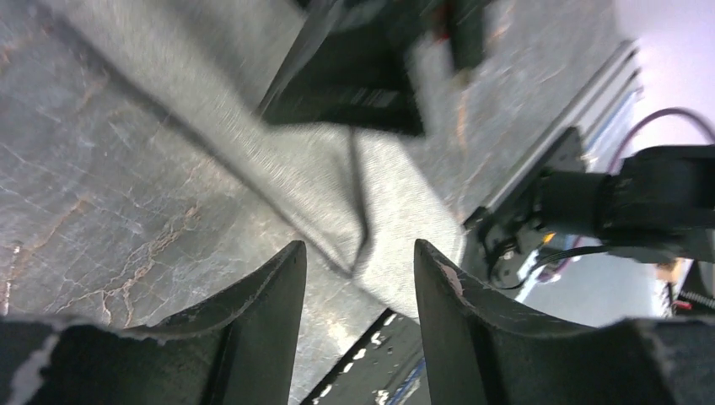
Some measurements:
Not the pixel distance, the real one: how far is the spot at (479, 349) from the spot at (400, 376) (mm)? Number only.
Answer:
249
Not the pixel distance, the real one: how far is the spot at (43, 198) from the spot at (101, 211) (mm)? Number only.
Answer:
20
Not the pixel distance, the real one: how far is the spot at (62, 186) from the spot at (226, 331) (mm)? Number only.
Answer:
137
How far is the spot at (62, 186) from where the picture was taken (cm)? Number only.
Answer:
15.2
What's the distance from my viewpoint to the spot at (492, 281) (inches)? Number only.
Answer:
13.4
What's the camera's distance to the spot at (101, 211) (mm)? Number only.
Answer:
161
